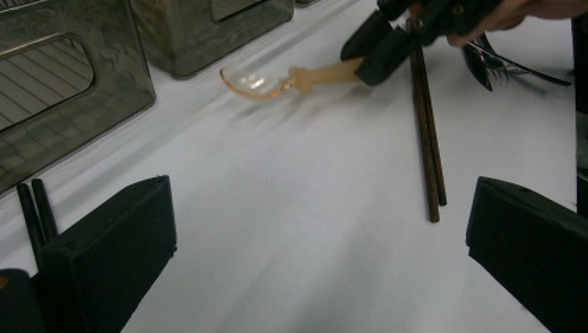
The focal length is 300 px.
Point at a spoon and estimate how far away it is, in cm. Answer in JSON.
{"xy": [291, 78], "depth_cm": 21.0}
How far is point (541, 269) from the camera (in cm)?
6.5
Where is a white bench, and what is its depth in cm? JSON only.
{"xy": [291, 229], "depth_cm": 15.8}
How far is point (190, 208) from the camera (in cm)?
15.9
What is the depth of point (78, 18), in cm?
13.7
